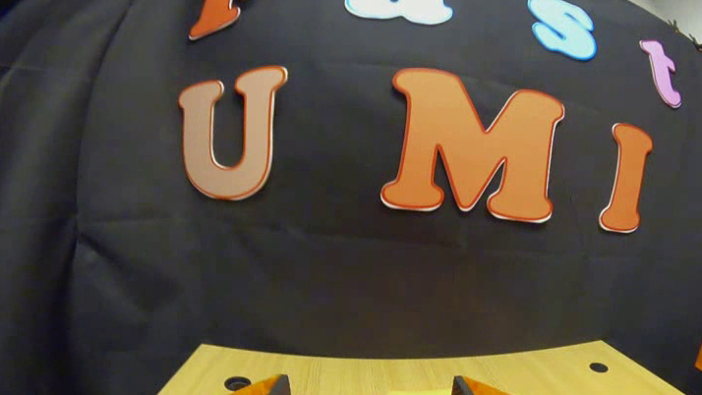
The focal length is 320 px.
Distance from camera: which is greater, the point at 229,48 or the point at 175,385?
The point at 229,48.
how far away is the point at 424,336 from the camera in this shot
24.2 inches.
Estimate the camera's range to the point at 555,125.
21.2 inches.
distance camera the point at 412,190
22.4 inches.
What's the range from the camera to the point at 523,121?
21.5 inches.
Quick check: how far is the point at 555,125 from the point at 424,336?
23.3 inches.
